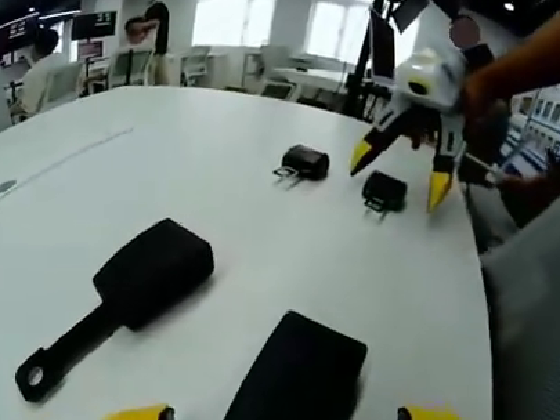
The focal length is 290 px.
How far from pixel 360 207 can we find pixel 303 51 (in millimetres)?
4477

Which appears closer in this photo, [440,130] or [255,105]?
[440,130]

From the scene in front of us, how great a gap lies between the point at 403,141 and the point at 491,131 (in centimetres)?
130.9

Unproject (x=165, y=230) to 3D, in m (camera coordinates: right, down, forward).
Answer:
(-0.078, 0.011, 0.188)

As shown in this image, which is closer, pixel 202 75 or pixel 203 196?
pixel 203 196

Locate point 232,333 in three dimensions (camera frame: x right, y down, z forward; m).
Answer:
(-0.028, 0.072, 0.160)

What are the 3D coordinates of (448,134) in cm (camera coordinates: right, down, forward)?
(19.6, -9.8, 29.9)

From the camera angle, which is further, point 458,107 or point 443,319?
point 458,107

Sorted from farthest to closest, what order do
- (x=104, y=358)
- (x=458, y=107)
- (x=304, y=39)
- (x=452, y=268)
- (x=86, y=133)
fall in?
(x=304, y=39), (x=86, y=133), (x=458, y=107), (x=452, y=268), (x=104, y=358)

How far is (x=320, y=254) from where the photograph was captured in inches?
9.19

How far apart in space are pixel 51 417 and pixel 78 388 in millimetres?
26

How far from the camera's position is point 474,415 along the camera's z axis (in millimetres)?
120

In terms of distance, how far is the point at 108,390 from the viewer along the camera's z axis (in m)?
0.115

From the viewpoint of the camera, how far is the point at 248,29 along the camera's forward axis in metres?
4.188

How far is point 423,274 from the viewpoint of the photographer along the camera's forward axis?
0.232 meters

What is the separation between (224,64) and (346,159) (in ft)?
15.614

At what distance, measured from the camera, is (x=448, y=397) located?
0.133 meters

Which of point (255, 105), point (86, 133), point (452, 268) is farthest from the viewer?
point (255, 105)

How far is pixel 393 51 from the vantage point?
0.929m

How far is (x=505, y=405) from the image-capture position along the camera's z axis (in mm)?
129

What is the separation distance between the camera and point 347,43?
12.332 ft

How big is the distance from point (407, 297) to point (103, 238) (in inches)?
10.03

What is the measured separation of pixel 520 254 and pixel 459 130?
15.7 centimetres
